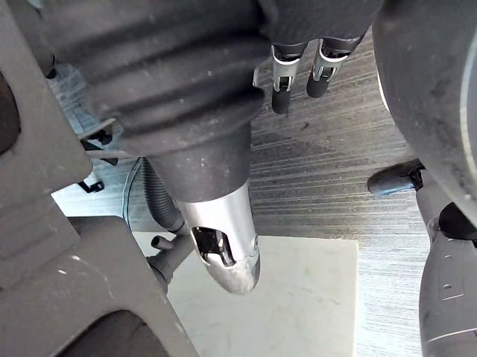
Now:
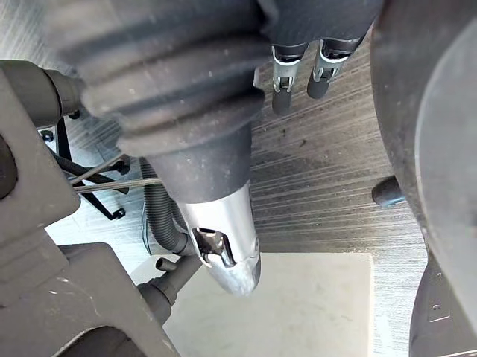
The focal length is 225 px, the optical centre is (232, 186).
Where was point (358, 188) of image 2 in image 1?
[354, 177]
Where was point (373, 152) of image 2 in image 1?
[374, 141]
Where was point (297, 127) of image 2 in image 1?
[300, 109]
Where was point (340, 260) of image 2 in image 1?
[327, 246]
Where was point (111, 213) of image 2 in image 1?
[88, 186]
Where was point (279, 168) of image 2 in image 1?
[278, 151]
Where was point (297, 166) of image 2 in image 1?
[296, 150]
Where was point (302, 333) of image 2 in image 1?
[291, 314]
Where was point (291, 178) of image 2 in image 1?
[289, 162]
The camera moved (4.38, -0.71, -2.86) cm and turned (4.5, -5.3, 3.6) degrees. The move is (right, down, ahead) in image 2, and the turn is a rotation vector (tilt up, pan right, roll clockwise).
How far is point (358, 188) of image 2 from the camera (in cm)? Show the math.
In image 1: (354, 177)
Lens distortion: small
With the camera's turn undone = (354, 177) rotated by (-4.5, 5.3, -3.6) degrees = (382, 186)
Disparity in x = 382 - 358 = 24 px
Pixels from centre = 382 - 232 = 150 px
Depth = (focal length × move right - pixels from centre × move ahead) / disparity = (225 × 4.38 - 150 × (-2.86)) / 24 = (985.5 - (-429)) / 24 = 1414.5 / 24 = 58.9 cm
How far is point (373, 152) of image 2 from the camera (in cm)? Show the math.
In image 1: (374, 141)
Lens distortion: small
With the camera's turn undone = (374, 141) rotated by (-4.5, 5.3, -3.6) degrees = (400, 147)
Disparity in x = 400 - 373 = 27 px
Pixels from centre = 400 - 232 = 168 px
Depth = (focal length × move right - pixels from centre × move ahead) / disparity = (225 × 4.38 - 168 × (-2.86)) / 27 = (985.5 - (-480.48)) / 27 = 1465.98 / 27 = 54.3 cm
